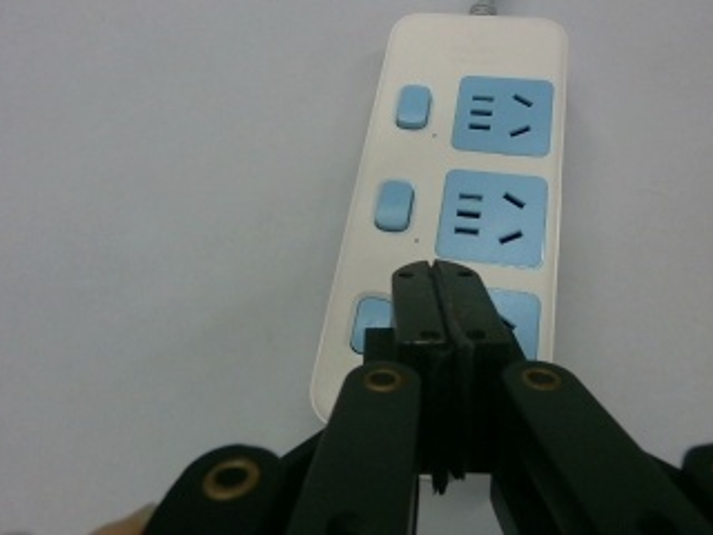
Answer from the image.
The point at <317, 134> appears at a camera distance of 0.219m.
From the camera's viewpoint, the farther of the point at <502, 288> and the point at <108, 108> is the point at <108, 108>.
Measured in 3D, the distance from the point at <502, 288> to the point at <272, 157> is 0.122m.
